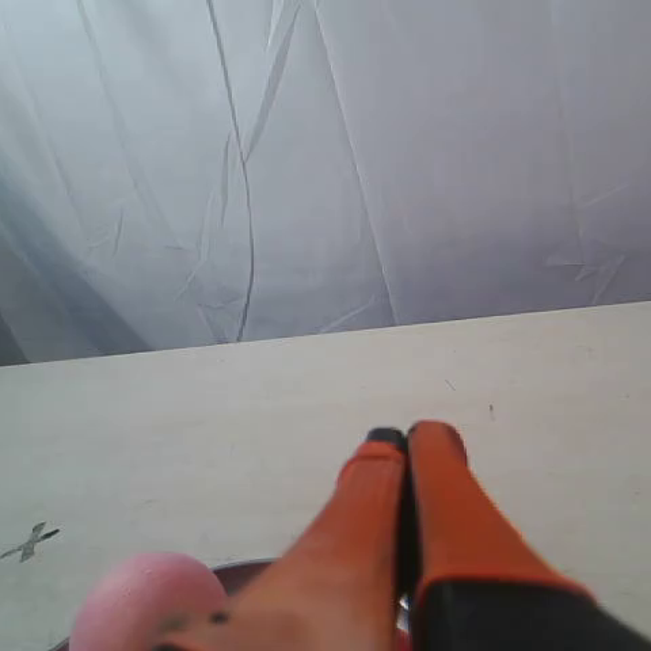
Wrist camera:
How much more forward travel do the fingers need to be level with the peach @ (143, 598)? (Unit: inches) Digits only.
5.9

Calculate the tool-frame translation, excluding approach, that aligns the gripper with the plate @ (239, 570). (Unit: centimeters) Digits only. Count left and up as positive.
(+10.5, -23.8)

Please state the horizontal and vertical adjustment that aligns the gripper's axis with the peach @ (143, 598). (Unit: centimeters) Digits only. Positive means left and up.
(+12.5, -17.4)

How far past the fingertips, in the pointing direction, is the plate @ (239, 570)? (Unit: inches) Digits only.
9.4

